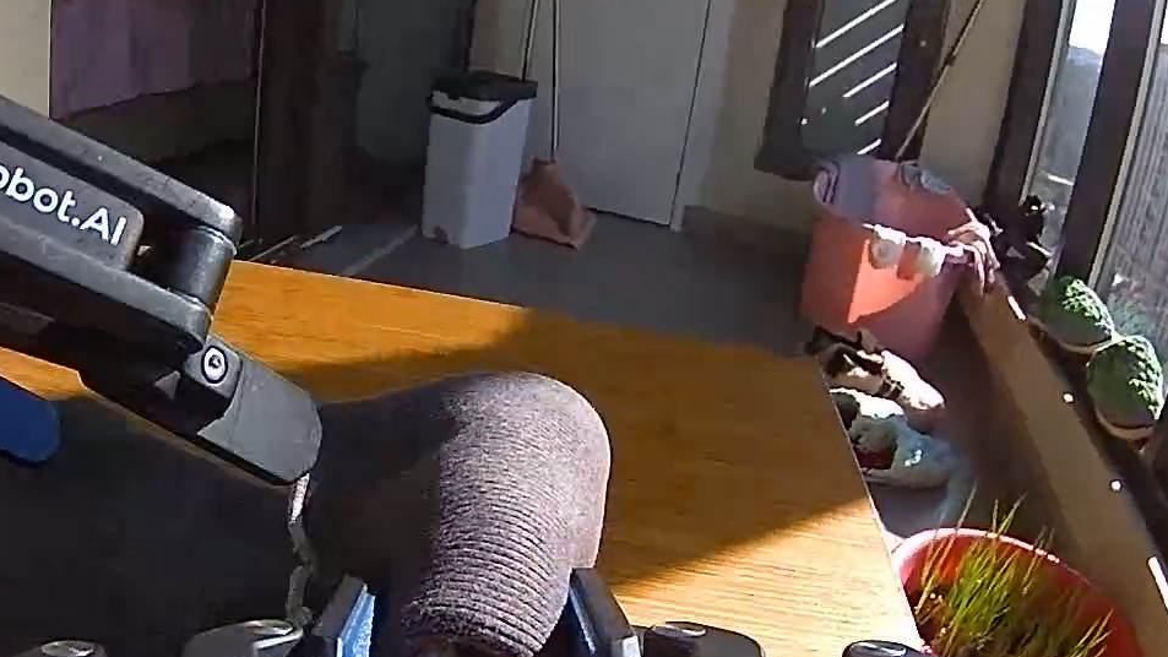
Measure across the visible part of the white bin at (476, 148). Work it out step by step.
Real span ≈ 21.3 cm
Opposite edges: (428, 151), (521, 167)
Apparent span = √((521 − 428)² + (167 − 151)²) = 94 px
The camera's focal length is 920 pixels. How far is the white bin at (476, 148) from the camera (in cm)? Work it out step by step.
Distance from the camera = focal length × real span / apparent span = 920 × 21.3 / 94 = 208.5 cm
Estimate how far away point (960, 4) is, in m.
2.02
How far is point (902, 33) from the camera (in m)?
2.10
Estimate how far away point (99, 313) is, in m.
0.11
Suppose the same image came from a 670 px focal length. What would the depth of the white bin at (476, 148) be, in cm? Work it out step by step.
Distance from the camera = focal length × real span / apparent span = 670 × 21.3 / 94 = 151.8 cm
